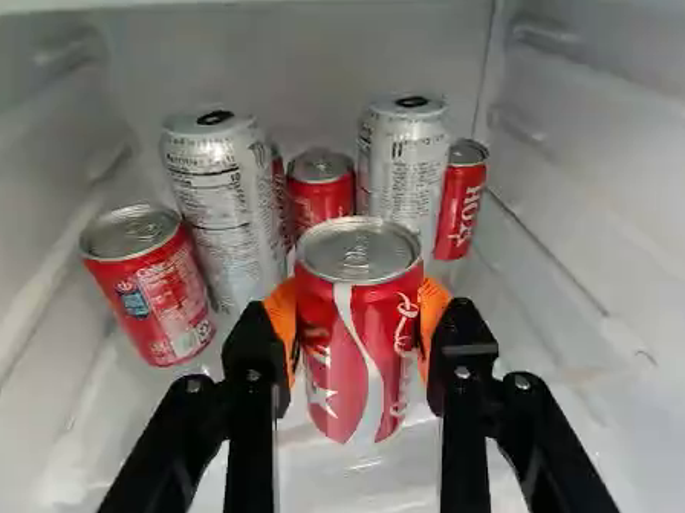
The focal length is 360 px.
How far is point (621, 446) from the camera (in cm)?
29.7
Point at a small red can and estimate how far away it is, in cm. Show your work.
Pixel: (464, 180)
Edges: (449, 258), (472, 141)
Size in pixels = sqrt((472 - 449)^2 + (258 - 141)^2) = 119 px
True size: about 10.4 cm
Distance = focal length * true size / size in pixels = 360 * 10.4 / 119 = 31.5 cm
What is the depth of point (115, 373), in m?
0.261
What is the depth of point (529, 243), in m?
0.368
